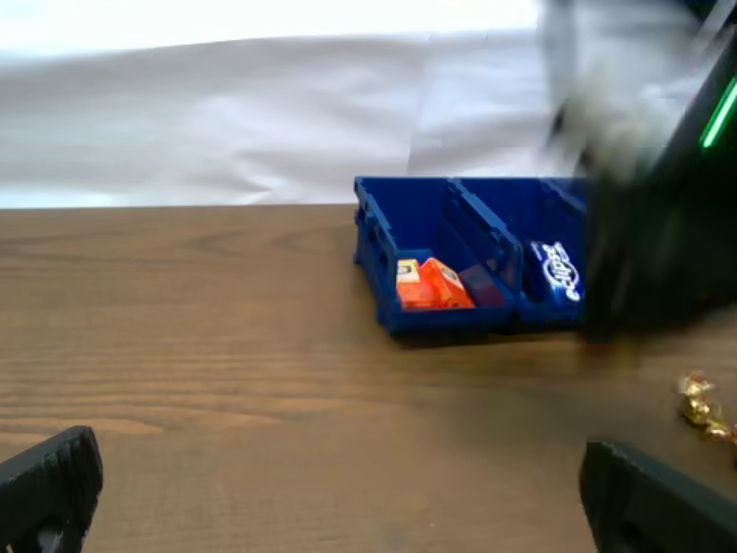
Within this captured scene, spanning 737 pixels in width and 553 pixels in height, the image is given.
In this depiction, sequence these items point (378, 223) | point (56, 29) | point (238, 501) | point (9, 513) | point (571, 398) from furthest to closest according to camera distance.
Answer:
point (56, 29)
point (378, 223)
point (571, 398)
point (238, 501)
point (9, 513)

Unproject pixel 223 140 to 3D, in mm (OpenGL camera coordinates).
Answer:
(-164, 154, -552)

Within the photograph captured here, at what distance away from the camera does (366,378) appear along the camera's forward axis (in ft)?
1.195

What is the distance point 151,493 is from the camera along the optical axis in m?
0.267

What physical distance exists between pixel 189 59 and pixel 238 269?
22.8cm

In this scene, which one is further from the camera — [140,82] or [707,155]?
[140,82]

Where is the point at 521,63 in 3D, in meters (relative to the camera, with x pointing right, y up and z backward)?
(0.172, 0.241, -0.577)

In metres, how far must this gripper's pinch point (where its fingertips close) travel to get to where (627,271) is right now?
0.153

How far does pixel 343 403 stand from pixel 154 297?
0.203m

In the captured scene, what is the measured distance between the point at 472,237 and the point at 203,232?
28.7cm

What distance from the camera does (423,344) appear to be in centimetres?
40.3

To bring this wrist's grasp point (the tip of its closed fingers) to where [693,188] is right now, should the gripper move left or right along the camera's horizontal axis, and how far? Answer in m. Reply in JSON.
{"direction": "right", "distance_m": 0.126}

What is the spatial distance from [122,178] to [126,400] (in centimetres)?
32.6

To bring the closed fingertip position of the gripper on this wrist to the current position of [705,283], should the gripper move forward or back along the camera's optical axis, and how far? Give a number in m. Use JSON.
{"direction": "forward", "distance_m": 0.099}

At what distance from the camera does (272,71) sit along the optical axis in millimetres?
524

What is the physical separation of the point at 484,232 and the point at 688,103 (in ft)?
0.790

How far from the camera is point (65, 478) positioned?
0.279 feet

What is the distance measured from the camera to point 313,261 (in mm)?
500

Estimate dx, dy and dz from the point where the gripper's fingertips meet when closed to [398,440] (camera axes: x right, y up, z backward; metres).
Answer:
(0.026, -0.068, -0.223)

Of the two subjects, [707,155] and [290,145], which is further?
[290,145]

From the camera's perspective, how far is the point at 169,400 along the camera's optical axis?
32.7cm

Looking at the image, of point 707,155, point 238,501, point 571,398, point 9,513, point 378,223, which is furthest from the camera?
point 378,223

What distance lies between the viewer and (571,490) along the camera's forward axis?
300 millimetres

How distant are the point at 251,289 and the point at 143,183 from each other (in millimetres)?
226

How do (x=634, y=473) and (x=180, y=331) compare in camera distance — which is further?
(x=180, y=331)

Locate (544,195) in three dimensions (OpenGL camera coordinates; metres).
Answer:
(0.172, 0.080, -0.505)

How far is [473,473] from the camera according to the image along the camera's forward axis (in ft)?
0.994
